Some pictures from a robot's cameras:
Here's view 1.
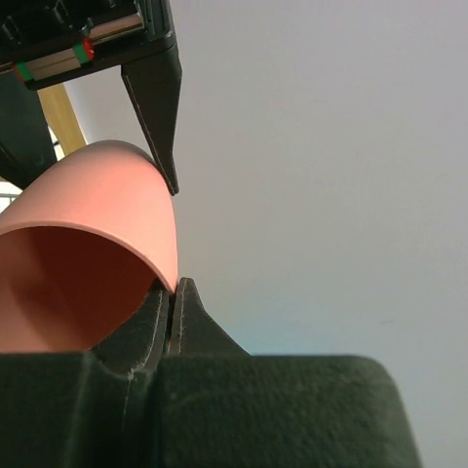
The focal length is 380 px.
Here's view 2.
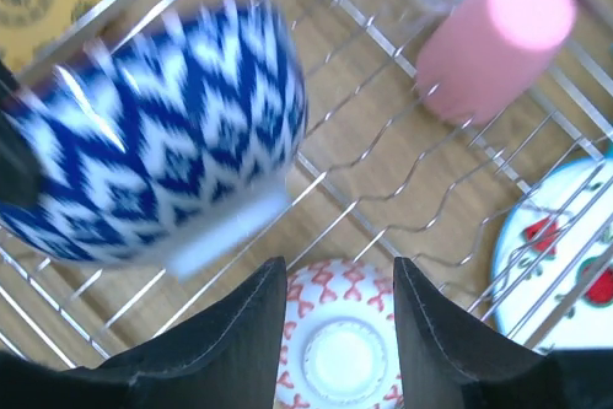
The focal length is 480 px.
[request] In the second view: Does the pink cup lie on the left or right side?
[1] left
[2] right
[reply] [2] right
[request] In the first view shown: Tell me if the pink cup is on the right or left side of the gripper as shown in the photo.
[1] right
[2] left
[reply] [2] left
